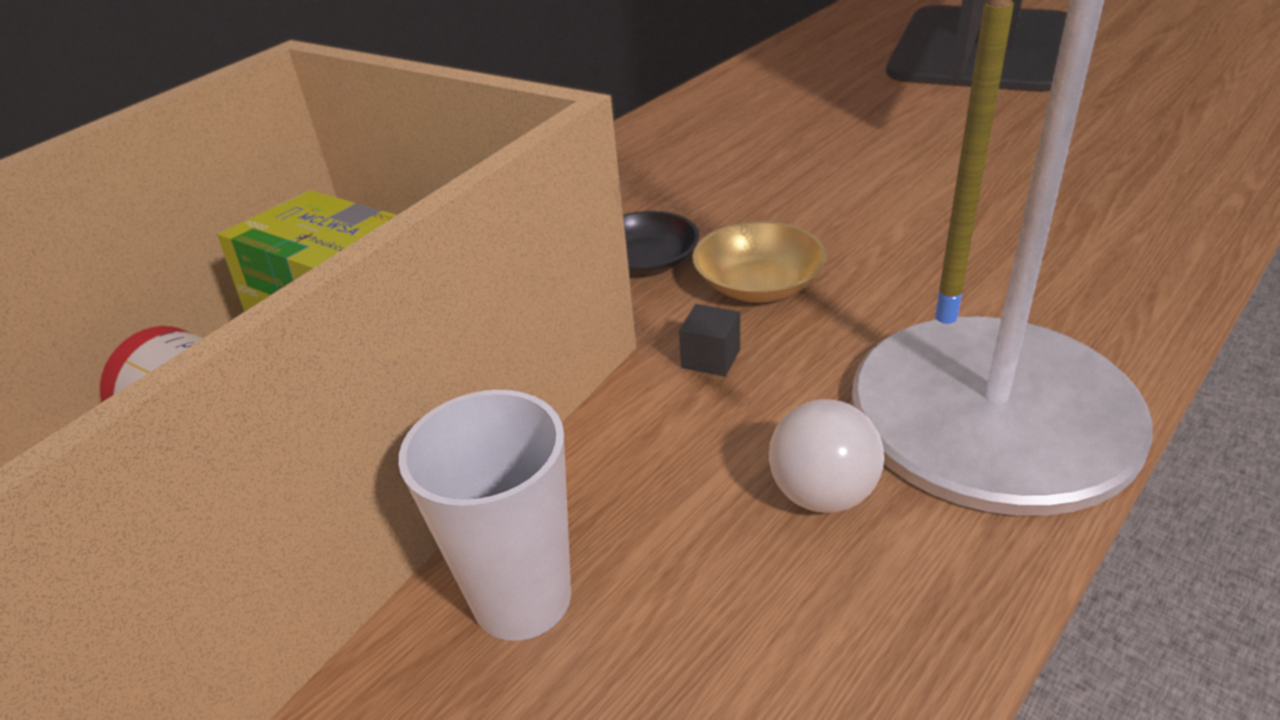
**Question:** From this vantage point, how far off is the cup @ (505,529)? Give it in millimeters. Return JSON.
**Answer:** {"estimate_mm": 349}

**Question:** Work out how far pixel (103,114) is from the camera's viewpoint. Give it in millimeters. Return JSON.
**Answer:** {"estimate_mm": 762}

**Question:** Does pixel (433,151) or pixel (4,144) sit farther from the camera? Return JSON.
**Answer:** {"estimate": "pixel (4,144)"}

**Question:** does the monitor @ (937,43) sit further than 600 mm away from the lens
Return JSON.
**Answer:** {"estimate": true}

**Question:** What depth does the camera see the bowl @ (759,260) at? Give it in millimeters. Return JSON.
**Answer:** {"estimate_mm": 637}

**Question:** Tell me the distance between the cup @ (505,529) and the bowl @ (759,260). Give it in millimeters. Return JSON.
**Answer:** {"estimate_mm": 349}

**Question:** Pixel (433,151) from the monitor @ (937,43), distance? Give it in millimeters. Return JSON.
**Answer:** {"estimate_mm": 617}

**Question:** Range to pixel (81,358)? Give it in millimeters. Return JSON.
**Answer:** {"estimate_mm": 519}

